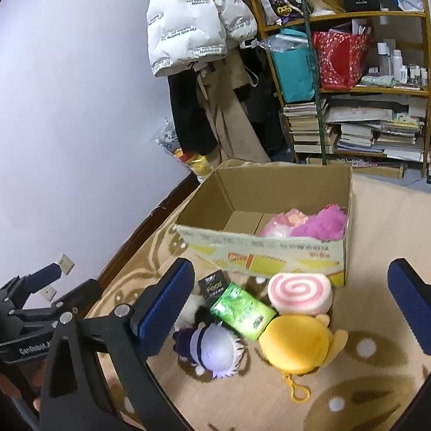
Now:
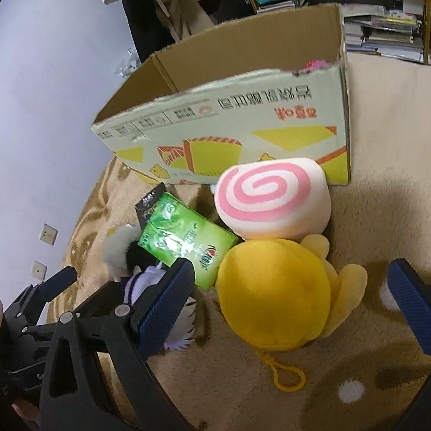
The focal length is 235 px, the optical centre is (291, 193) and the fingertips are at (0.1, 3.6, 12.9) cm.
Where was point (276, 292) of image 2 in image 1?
[299, 341]
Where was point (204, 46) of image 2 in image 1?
[255, 177]
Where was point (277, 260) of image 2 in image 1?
[299, 325]
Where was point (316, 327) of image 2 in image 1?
[319, 360]
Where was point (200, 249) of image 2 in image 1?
[253, 317]
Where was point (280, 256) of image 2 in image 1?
[302, 323]
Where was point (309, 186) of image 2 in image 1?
[322, 290]
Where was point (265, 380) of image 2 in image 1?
[284, 396]
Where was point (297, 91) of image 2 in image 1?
[322, 247]
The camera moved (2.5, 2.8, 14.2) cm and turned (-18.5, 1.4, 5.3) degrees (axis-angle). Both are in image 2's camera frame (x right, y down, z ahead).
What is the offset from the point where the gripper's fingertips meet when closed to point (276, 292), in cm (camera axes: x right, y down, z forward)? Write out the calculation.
Match in image 1: (299, 341)
Lens distortion: too large to triangulate
Estimated depth ≈ 12.3 cm
Right of the camera ≈ -0.9 cm
Down from the camera ≈ 5.5 cm
From the fingertips = (right, down, depth) - fingertips = (-0.9, 5.5, 12.3) - (0.1, 3.6, 12.9) = (-1.0, 1.9, -0.6) cm
Would the fingertips close on that exact spot? maybe
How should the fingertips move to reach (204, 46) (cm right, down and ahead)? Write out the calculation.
Match in image 1: (255, 177)
Lens distortion: too large to triangulate
Estimated depth ≈ 22.5 cm
Right of the camera ≈ -10.4 cm
Down from the camera ≈ -17.6 cm
From the fingertips = (right, down, depth) - fingertips = (-10.4, -17.6, 22.5) - (0.1, 3.6, 12.9) = (-10.5, -21.2, 9.6) cm
Would the fingertips close on that exact spot? no
